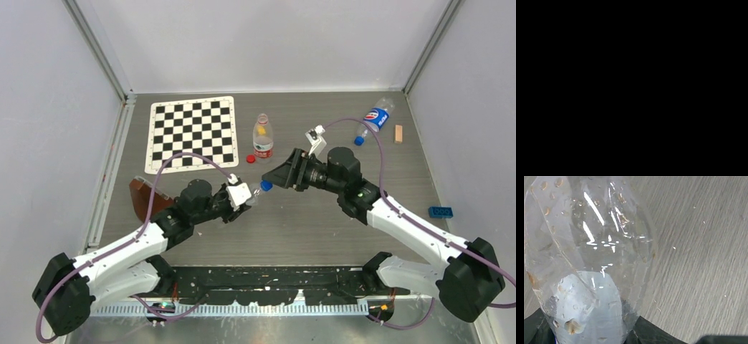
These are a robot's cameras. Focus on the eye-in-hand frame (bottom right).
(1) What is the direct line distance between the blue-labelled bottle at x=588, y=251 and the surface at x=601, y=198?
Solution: 0.019 metres.
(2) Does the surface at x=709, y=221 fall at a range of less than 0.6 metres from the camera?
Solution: Yes.
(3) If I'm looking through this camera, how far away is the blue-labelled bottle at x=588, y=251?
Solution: 0.077 metres.
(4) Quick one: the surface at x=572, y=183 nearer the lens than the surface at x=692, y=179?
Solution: Yes.
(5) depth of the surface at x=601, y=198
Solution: 0.081 metres.
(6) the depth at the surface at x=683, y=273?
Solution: 0.288 metres.
